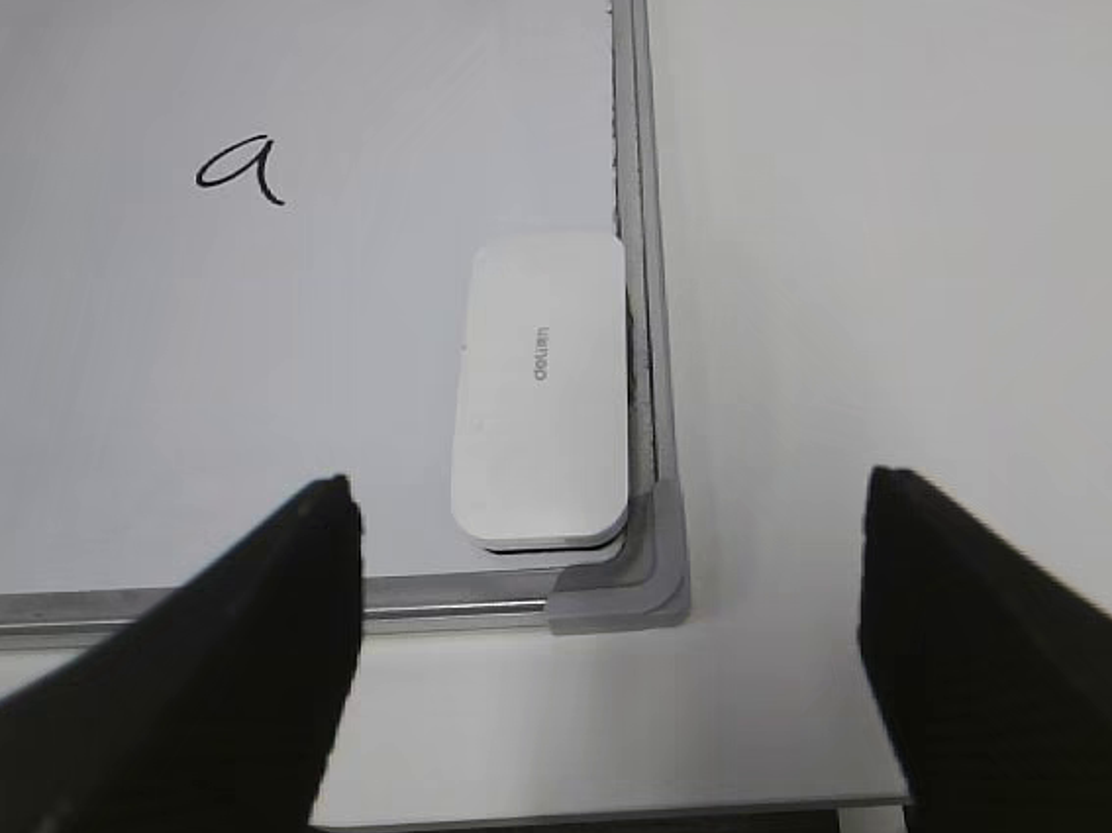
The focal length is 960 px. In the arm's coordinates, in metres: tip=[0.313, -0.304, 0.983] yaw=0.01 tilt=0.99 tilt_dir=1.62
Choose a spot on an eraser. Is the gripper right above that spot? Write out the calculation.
Eraser: pixel (544, 387)
Where the gripper would land: (640, 781)
Offset right in the picture ≈ -0.031 m
Offset up in the picture ≈ 0.129 m
Picture right, in the arm's axes = (cos(yaw), sin(yaw)) = (cos(0.01), sin(0.01)) = (1.000, 0.010)
Picture up, in the arm's axes = (-sin(yaw), cos(yaw)) = (-0.010, 1.000)
Move = offset right × picture right + offset up × picture up = -0.031 × (1.000, 0.010) + 0.129 × (-0.010, 1.000) = (-0.032, 0.129) m
Target = tip + move = (0.313, -0.304) + (-0.032, 0.129) = (0.281, -0.175) m
Length of the move = √((-0.032)² + 0.129²) = 0.133 m
Lined up (within 0.02 m)? 0.133 ≥ 0.02, so no
